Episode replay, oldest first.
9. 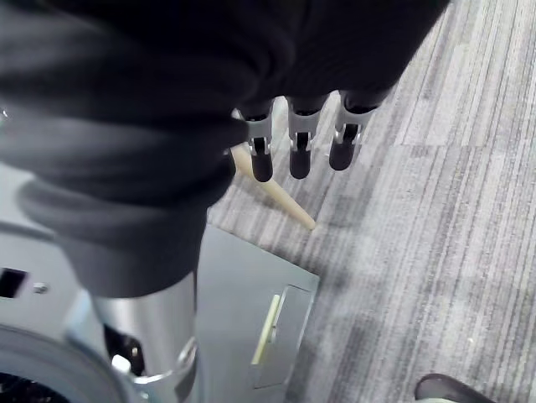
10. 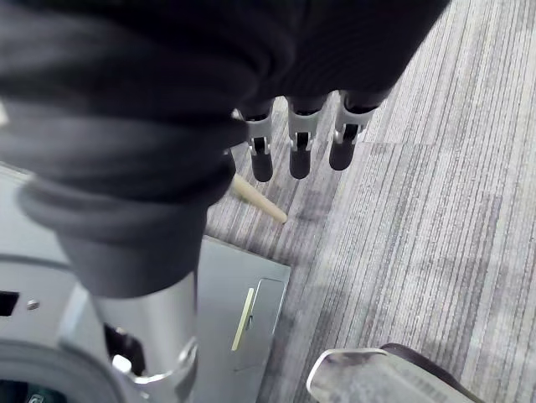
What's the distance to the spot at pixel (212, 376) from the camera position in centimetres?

34.2

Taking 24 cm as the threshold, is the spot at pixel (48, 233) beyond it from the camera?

no

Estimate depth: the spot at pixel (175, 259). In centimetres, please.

6.6

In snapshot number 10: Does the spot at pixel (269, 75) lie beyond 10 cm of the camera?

no

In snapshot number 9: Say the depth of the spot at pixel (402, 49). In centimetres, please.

7.5

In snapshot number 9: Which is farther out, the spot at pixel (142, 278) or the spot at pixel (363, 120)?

spot at pixel (363, 120)

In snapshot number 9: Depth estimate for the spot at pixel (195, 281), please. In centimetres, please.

7.5

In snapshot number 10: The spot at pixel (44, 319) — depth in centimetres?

18.1

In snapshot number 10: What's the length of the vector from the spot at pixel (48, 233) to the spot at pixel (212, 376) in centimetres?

26.7

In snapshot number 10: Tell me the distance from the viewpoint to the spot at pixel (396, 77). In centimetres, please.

8.9

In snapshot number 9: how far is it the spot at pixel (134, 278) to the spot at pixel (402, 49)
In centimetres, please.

9.4

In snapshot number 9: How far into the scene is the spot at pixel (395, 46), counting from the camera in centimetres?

7.3

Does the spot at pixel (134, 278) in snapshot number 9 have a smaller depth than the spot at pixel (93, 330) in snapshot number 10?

yes

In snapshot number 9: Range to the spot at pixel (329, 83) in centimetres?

8.3

